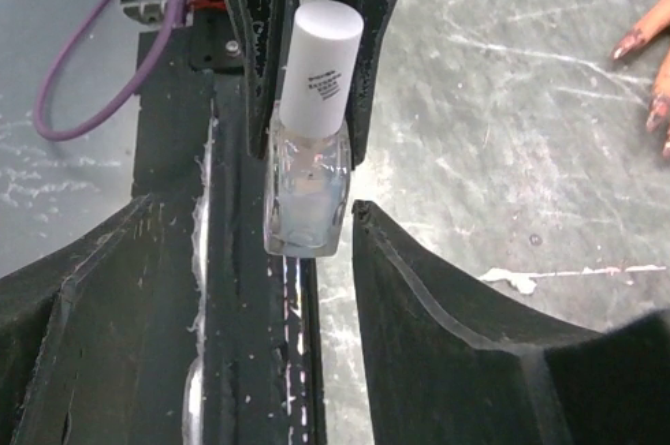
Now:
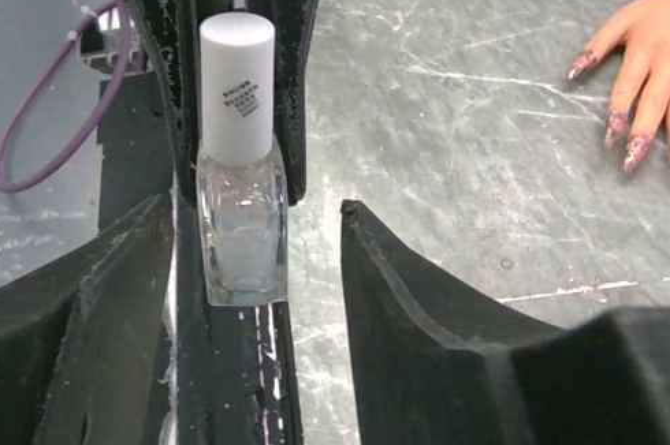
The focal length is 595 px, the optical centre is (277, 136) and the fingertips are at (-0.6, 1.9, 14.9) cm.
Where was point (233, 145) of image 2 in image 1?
[308, 121]
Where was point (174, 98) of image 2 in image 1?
[258, 67]
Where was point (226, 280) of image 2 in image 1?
[282, 231]
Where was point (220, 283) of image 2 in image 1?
[277, 232]
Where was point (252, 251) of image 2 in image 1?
[308, 211]
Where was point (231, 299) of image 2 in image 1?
[281, 249]
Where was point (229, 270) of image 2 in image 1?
[285, 223]
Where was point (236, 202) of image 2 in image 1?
[302, 169]
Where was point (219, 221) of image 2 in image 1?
[283, 182]
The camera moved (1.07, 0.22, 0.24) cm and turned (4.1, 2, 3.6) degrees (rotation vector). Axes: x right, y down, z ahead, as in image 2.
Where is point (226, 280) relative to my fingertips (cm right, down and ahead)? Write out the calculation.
In image 1: (282, 231)
Lens distortion: small
Corrected for the turn = (282, 231) rotated by (-4.1, -2, -3.6) degrees = (269, 275)
Shift in x = 269 - 226 = 43 px
Pixels from centre = 269 - 277 = -8 px
Depth = (focal length × move right - pixels from centre × move ahead) / shift = (595 × 1.07 - (-8) × 0.24) / 43 = (636.65 - (-1.92)) / 43 = 638.57 / 43 = 14.9 cm
Right of the camera = (x - centre x) × depth / focal length = (226 - 277) × 14.9 / 595 = -1.3 cm
Down from the camera = (y - centre y) × depth / focal length = (280 - 136) × 14.9 / 595 = 3.6 cm
From the fingertips = (right, down, depth) - fingertips = (-1.3, 3.6, 14.9) - (-0.6, 1.9, 14.9) = (-0.7, 1.7, 0.0) cm
Between the fingers? maybe
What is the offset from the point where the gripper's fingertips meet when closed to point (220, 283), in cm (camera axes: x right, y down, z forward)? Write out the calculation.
In image 1: (277, 232)
Lens distortion: small
Corrected for the turn = (277, 232) rotated by (-4.1, -2, -3.6) degrees = (264, 277)
Shift in x = 264 - 220 = 44 px
Pixels from centre = 264 - 277 = -13 px
Depth = (focal length × move right - pixels from centre × move ahead) / shift = (595 × 1.07 - (-13) × 0.24) / 44 = (636.65 - (-3.12)) / 44 = 639.77 / 44 = 14.5 cm
Right of the camera = (x - centre x) × depth / focal length = (220 - 277) × 14.5 / 595 = -1.4 cm
Down from the camera = (y - centre y) × depth / focal length = (283 - 136) × 14.5 / 595 = 3.6 cm
From the fingertips = (right, down, depth) - fingertips = (-1.4, 3.6, 14.5) - (-0.6, 1.9, 14.9) = (-0.8, 1.7, -0.4) cm
Between the fingers? yes
